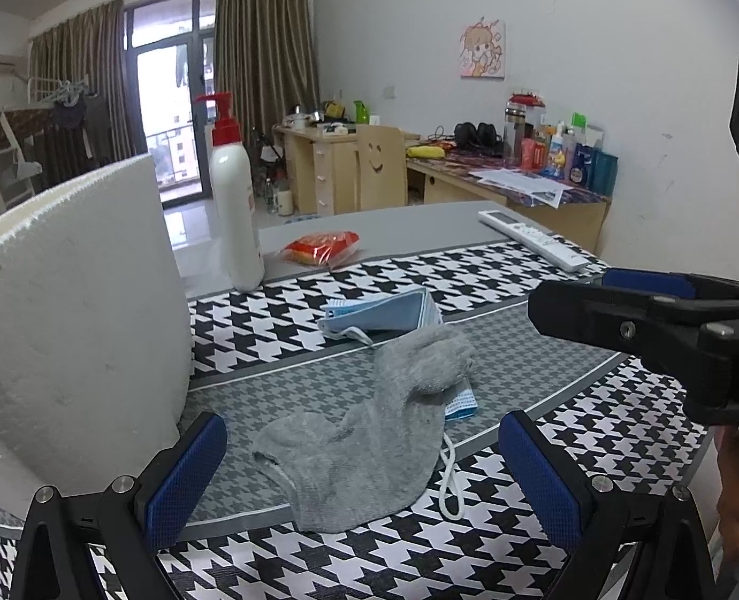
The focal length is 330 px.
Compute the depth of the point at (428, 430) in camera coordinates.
The depth is 0.173 meters.
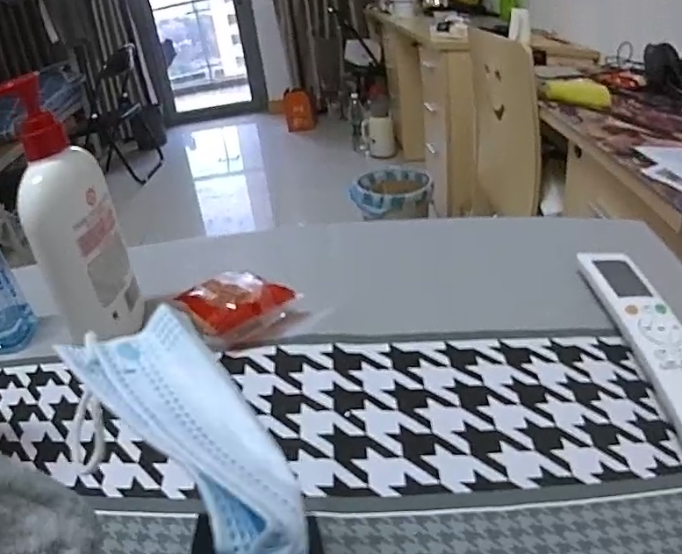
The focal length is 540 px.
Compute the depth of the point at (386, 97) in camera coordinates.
The depth is 2.805 meters.
